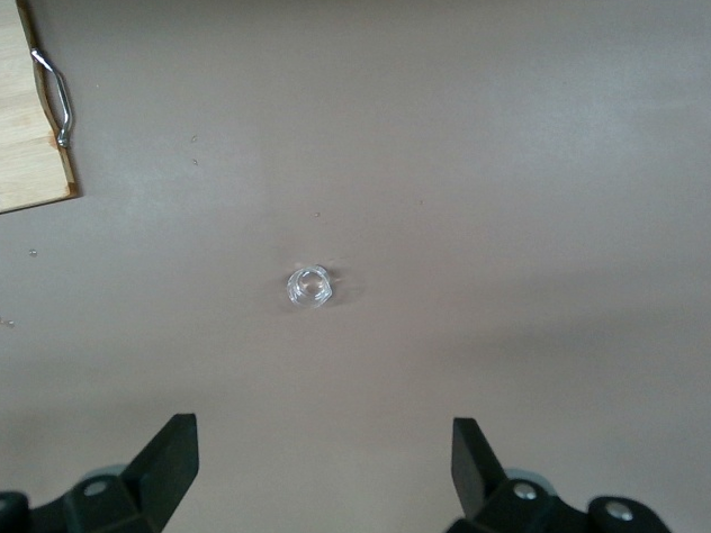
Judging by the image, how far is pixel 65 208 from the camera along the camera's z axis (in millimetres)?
555

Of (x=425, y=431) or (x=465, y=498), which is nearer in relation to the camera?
(x=465, y=498)

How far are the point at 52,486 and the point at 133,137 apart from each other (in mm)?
497

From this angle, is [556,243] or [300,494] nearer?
[556,243]

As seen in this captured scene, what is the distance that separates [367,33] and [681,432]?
667 mm

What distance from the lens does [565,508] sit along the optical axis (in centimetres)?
10.5

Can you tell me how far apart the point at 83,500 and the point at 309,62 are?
1.723ft

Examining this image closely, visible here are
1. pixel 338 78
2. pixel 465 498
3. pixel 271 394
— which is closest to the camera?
pixel 465 498

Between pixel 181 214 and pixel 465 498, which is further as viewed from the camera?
pixel 181 214

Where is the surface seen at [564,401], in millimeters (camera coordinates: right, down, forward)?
(281, 183, 580)

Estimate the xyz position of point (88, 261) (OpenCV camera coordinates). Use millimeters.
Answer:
(-348, -6, 564)

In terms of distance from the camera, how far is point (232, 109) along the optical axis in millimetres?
537

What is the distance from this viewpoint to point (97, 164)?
0.548m

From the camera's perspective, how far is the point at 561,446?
589 mm

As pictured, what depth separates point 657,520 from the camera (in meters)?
0.095

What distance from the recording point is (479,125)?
0.536m

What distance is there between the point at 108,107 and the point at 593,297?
66.2 cm

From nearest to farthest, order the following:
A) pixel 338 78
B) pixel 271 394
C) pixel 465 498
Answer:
pixel 465 498 < pixel 338 78 < pixel 271 394

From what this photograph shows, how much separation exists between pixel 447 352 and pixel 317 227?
235 millimetres

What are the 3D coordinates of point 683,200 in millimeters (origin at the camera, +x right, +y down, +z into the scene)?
(415, -83, 544)

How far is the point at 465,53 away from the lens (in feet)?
1.725

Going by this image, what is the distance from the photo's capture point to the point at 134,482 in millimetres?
114

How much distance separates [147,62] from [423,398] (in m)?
0.553
